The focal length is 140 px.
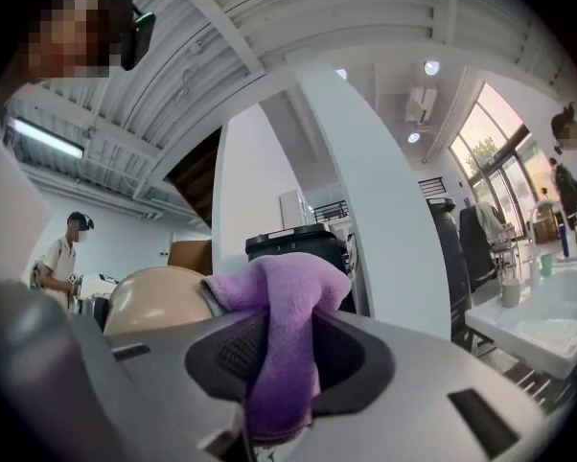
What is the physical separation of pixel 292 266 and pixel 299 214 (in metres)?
1.70

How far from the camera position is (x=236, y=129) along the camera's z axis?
1.29m

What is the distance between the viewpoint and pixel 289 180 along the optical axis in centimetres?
271.3

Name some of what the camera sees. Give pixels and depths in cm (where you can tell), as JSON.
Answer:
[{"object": "bowl", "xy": [158, 298]}, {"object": "cloth", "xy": [286, 336], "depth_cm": 9.0}]

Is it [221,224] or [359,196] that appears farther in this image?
[221,224]

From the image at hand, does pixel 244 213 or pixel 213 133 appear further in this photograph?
pixel 213 133

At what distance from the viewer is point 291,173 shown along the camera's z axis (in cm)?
298.2

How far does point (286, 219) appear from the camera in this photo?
1.84 m

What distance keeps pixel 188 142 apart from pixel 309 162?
443.0cm

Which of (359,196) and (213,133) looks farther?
(213,133)

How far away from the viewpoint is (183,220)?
3.17m

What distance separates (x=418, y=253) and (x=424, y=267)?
0.126 feet

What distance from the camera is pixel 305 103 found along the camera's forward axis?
11.307ft

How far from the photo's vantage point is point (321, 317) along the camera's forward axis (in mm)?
86

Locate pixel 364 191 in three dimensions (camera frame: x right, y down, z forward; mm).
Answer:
(209, -111, 365)

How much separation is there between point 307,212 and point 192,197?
1.93 meters

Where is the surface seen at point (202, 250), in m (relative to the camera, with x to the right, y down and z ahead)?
(-0.558, 0.125, 0.858)

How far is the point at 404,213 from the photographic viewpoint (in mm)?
310
